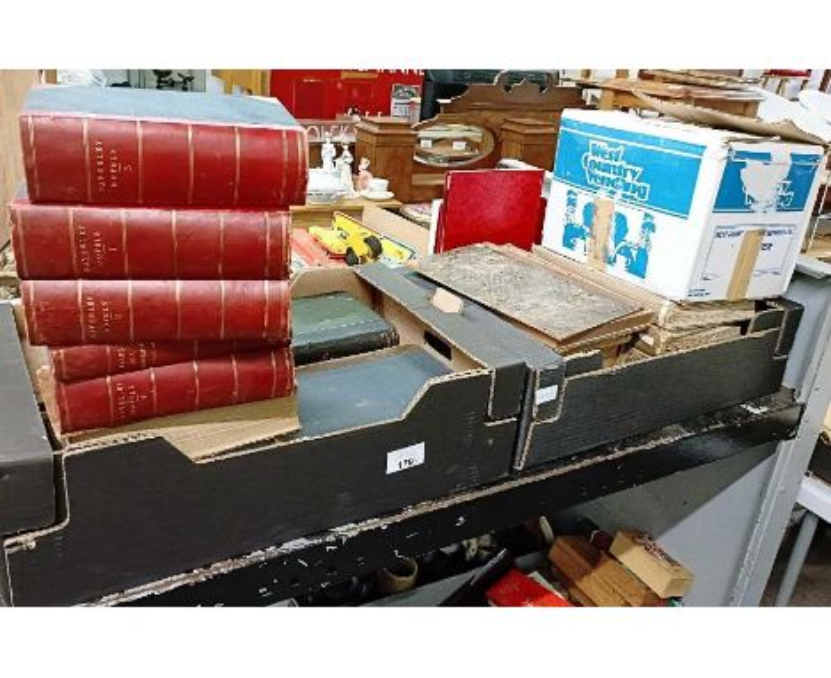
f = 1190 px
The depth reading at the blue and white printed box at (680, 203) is 1.47m.
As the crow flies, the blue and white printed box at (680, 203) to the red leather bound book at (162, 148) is 0.67m.
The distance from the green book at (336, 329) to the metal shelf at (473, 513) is 0.29m.
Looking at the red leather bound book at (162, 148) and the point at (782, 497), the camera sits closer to the red leather bound book at (162, 148).
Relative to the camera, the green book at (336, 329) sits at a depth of 1.46m.
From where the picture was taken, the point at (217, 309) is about 1.17m away.
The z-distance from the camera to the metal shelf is 1.36m.
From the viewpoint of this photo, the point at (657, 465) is 1.52m away.
